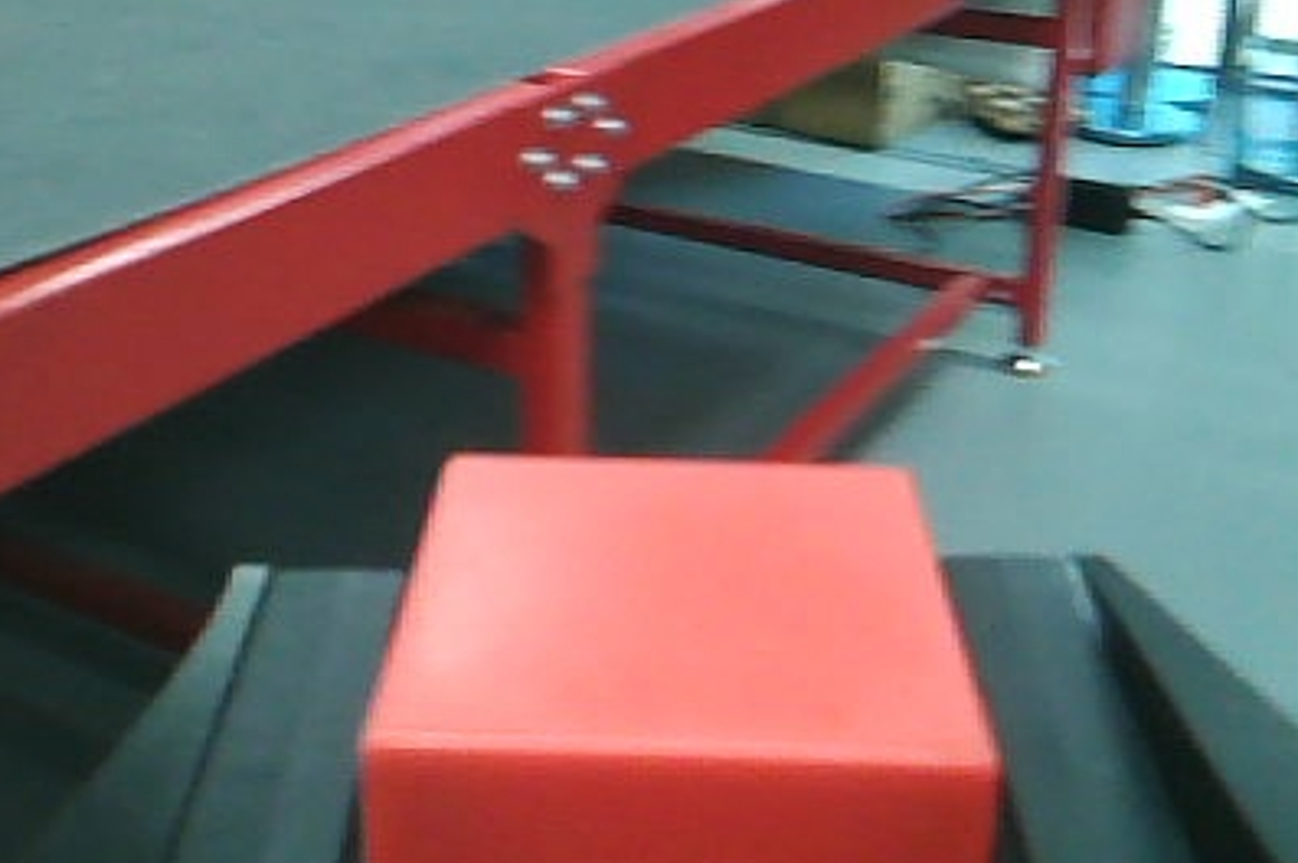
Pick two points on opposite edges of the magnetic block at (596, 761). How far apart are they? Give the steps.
Actual span ≈ 3.4 cm
Endpoints: (358, 761), (1002, 761)
Span in the image = 1002 − 358 = 644 px
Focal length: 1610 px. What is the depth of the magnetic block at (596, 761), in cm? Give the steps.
Depth = focal length × actual span / span in the image = 1610 × 3.4 / 644 = 8.5 cm
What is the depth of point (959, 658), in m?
0.095
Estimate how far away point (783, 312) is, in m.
2.700
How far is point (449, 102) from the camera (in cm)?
111.7
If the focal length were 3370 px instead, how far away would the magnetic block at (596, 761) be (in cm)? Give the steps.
Depth = focal length × actual span / span in the image = 3370 × 3.4 / 644 = 17.8 cm
